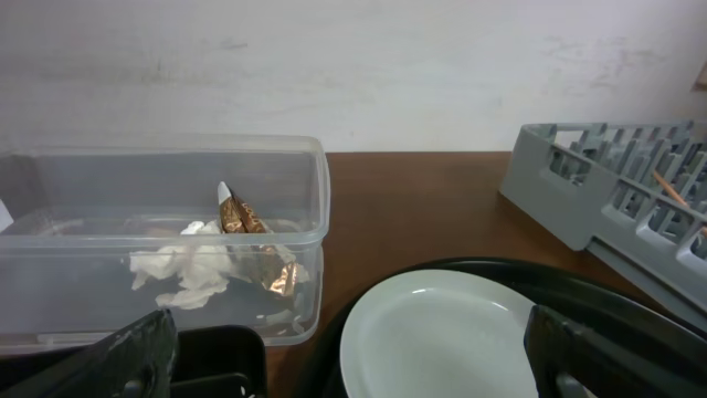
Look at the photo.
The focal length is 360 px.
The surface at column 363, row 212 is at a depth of 47.1 cm.
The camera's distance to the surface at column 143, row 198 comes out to 40.5 cm.
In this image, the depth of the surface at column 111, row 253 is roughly 22.6 cm.
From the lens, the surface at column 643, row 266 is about 35.0 cm away.
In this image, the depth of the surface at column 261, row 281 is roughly 26.4 cm.
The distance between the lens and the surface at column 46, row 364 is 23.5 cm.
